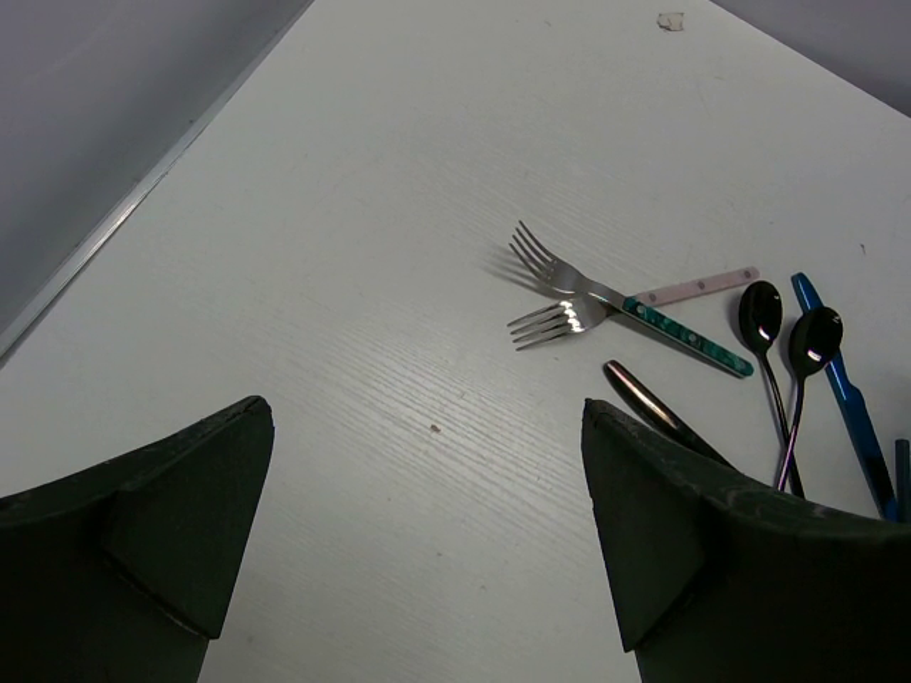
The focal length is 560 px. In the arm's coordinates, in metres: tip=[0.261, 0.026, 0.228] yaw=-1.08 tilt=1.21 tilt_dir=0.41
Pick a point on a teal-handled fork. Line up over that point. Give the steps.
Teal-handled fork: pixel (538, 259)
Spot straight below the gripper: (366, 477)
Offset right in the image ≈ 0.118 m
Offset up in the image ≈ 0.159 m
Image right, in the arm's axes = (cos(yaw), sin(yaw)) = (cos(-1.08), sin(-1.08)) = (0.471, -0.882)
Image up, in the arm's axes = (-sin(yaw), cos(yaw)) = (0.882, 0.471)
Move = offset right · image right + offset up · image up = 0.118 · (0.471, -0.882) + 0.159 · (0.882, 0.471) = (0.196, -0.029) m
Goal = tip + move = (0.261, 0.026) + (0.196, -0.029) = (0.457, -0.003) m
Distance to move = √(0.196² + (-0.029)²) = 0.198 m
Lined up already (within 0.02 m)? 0.198 ≥ 0.02, so no
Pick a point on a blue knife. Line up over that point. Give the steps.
Blue knife: pixel (849, 397)
Spot straight below the gripper: (366, 477)
Offset right in the image ≈ 0.367 m
Offset up in the image ≈ 0.067 m
Image right, in the arm's axes = (cos(yaw), sin(yaw)) = (cos(-1.08), sin(-1.08)) = (0.471, -0.882)
Image up, in the arm's axes = (-sin(yaw), cos(yaw)) = (0.882, 0.471)
Move = offset right · image right + offset up · image up = 0.367 · (0.471, -0.882) + 0.067 · (0.882, 0.471) = (0.232, -0.292) m
Goal = tip + move = (0.261, 0.026) + (0.232, -0.292) = (0.493, -0.266) m
Distance to move = √(0.232² + (-0.292)²) = 0.373 m
Lined up already (within 0.02 m)? 0.373 ≥ 0.02, so no
